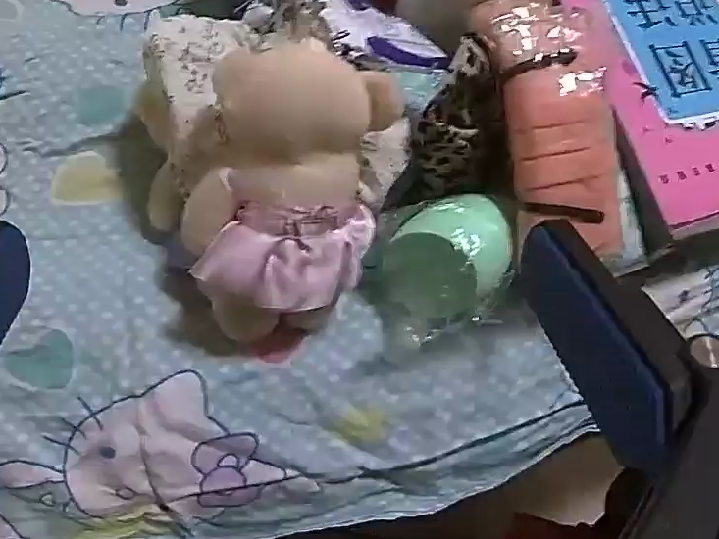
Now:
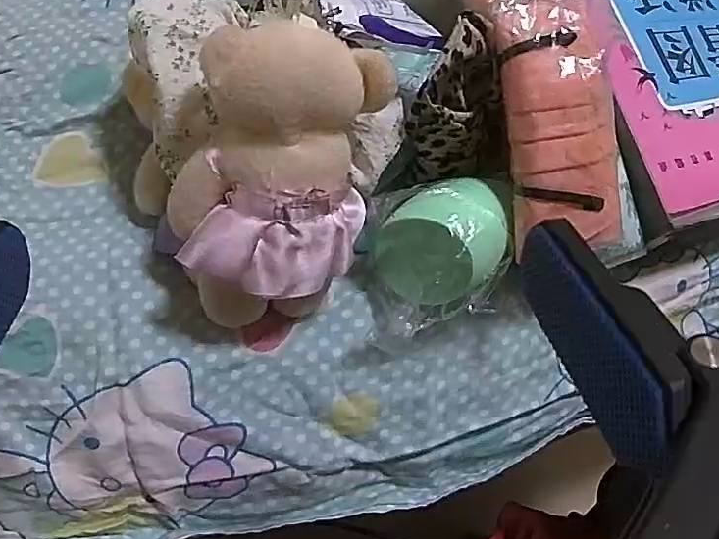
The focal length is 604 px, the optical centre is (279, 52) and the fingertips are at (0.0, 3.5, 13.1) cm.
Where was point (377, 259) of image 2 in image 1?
[384, 273]
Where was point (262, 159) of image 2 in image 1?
[273, 178]
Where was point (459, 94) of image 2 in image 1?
[463, 113]
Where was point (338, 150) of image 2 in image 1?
[346, 168]
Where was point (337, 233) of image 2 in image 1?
[346, 248]
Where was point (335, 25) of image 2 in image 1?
[343, 48]
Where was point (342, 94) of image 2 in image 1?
[350, 114]
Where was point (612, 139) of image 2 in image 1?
[613, 154]
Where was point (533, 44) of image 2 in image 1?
[534, 64]
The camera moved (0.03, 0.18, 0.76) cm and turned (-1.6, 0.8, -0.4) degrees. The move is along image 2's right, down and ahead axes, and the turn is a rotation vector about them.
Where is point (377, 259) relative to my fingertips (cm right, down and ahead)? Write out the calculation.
In image 1: (384, 273)
Lens distortion: small
With the camera's turn undone = (384, 273) rotated by (1.6, -0.8, 0.4) degrees = (373, 254)
Shift in y = 254 - 259 = -5 px, too small to triangulate
Depth ≈ 20.9 cm
Right of the camera ≈ 3.5 cm
Down from the camera ≈ 7.5 cm
Offset = (right, down, depth) - fingertips = (3.5, 7.5, 20.9) - (0.0, 3.5, 13.1) = (3.5, 4.0, 7.8) cm
Between the fingers? no
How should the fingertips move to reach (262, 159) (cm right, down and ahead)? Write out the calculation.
In image 1: (273, 178)
Lens distortion: small
With the camera's turn undone = (273, 178) rotated by (1.6, -0.8, 0.4) degrees = (264, 160)
Shift in x = 264 - 262 = 2 px, too small to triangulate
Depth ≈ 18.0 cm
Right of the camera = (x - centre x) × depth / focal length = (262 - 279) × 18.0 / 604 = -0.5 cm
Down from the camera = (y - centre y) × depth / focal length = (159 - 52) × 18.0 / 604 = 3.2 cm
Offset = (right, down, depth) - fingertips = (-0.5, 3.2, 18.0) - (0.0, 3.5, 13.1) = (-0.5, -0.3, 4.9) cm
Between the fingers? no
